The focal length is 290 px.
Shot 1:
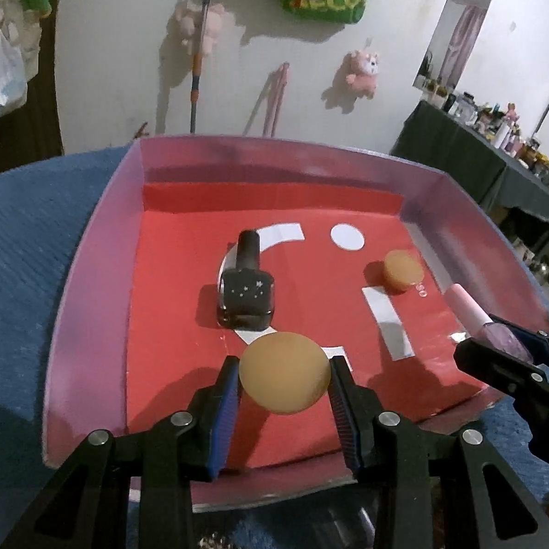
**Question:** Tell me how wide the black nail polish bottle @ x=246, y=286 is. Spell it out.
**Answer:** three centimetres

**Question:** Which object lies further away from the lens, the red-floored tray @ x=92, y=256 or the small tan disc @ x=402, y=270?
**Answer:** the small tan disc

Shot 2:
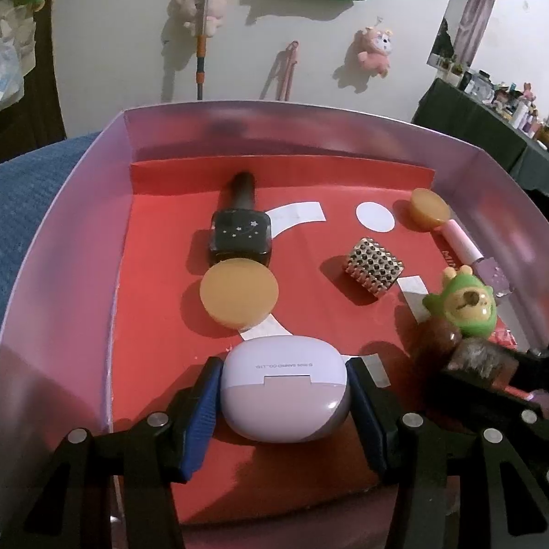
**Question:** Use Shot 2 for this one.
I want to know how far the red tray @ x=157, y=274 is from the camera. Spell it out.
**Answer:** fifteen centimetres

